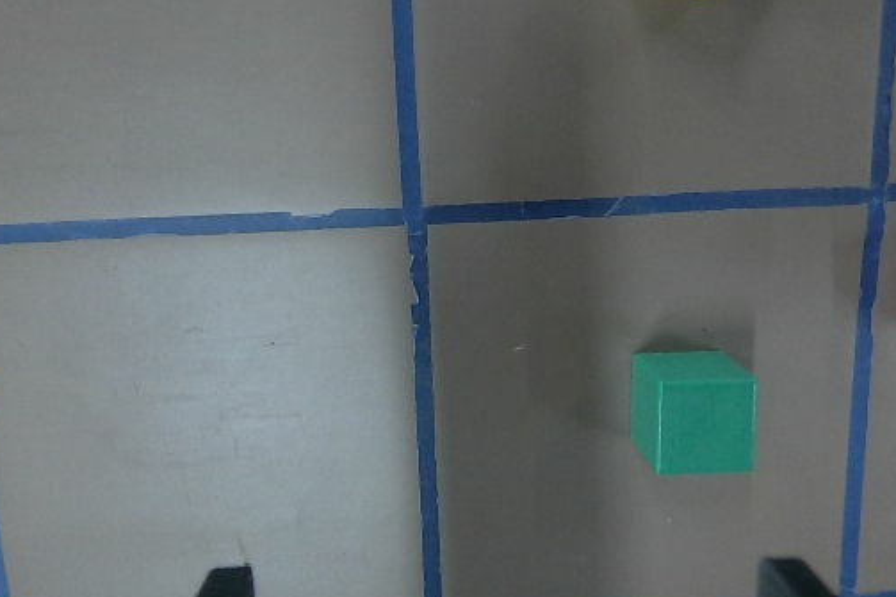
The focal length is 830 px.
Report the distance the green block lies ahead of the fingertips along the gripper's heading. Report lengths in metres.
~0.238 m.
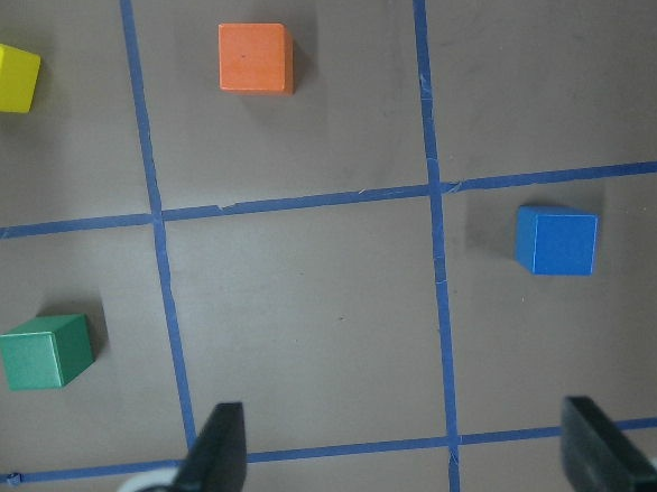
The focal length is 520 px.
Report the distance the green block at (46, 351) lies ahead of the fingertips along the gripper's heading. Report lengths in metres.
~0.260 m.
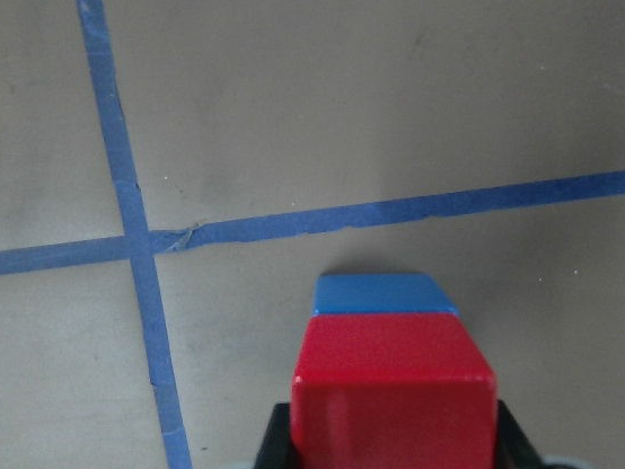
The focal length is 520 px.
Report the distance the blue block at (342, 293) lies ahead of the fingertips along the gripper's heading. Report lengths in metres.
~0.038 m.
